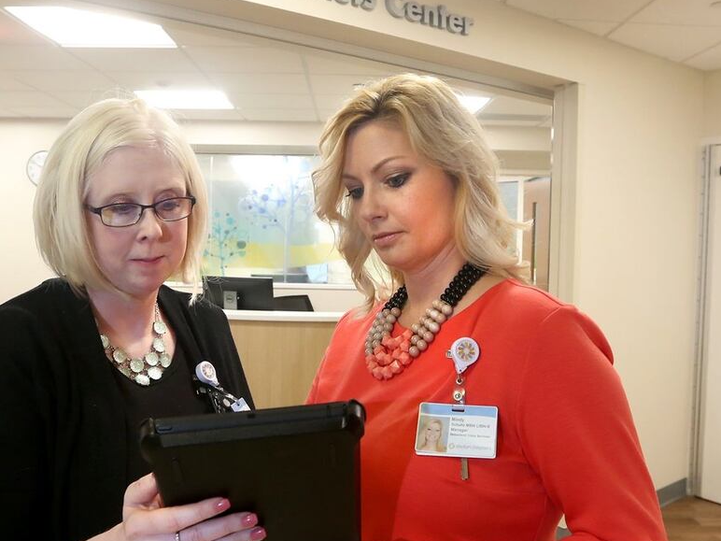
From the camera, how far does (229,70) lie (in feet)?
19.4

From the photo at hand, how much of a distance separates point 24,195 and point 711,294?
7.06 m

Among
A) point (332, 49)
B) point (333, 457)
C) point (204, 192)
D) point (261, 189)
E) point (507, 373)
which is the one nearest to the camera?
point (333, 457)

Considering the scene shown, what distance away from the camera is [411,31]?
3750mm

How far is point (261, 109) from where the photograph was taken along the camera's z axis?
777cm

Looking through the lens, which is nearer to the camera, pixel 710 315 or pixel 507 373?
pixel 507 373

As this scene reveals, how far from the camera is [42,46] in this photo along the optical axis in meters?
5.24

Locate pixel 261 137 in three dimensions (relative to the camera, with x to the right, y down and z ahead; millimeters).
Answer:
(-1135, -1494, 8899)

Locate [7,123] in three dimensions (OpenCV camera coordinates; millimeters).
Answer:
(-3867, -1587, 8543)

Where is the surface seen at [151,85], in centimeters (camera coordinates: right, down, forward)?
(-176, -154, 660)

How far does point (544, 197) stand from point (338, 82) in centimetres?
255

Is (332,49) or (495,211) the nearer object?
(495,211)

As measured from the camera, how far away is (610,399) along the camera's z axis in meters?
1.03

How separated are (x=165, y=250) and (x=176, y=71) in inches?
203

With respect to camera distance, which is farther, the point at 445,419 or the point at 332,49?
the point at 332,49

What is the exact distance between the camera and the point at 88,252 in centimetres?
114

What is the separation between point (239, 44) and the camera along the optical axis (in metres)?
5.12

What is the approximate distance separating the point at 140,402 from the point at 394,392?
39 centimetres

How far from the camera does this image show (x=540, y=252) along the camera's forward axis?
5217 mm

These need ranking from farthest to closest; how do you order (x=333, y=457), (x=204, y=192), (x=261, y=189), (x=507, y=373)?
(x=261, y=189) → (x=204, y=192) → (x=507, y=373) → (x=333, y=457)

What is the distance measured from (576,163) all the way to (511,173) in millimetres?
4672

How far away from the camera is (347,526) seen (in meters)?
0.87

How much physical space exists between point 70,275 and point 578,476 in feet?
2.60
